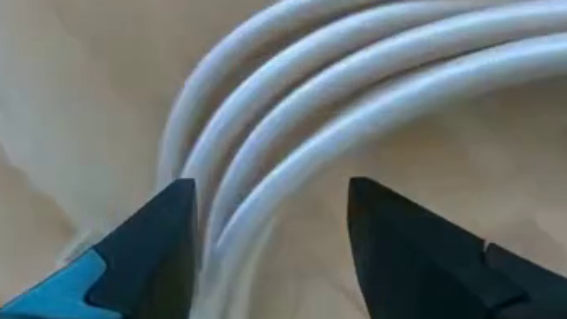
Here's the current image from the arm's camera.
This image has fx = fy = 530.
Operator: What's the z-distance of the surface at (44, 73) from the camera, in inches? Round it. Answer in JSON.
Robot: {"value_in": 5}
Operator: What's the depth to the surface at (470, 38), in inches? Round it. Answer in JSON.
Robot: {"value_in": 4}
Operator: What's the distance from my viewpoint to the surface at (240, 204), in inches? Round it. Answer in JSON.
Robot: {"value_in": 5}
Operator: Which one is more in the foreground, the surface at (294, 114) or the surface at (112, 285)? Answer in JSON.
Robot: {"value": "surface at (112, 285)"}
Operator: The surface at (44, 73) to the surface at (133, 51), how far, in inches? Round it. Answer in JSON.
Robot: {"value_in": 1}
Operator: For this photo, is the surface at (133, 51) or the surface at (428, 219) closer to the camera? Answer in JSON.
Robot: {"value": "surface at (428, 219)"}
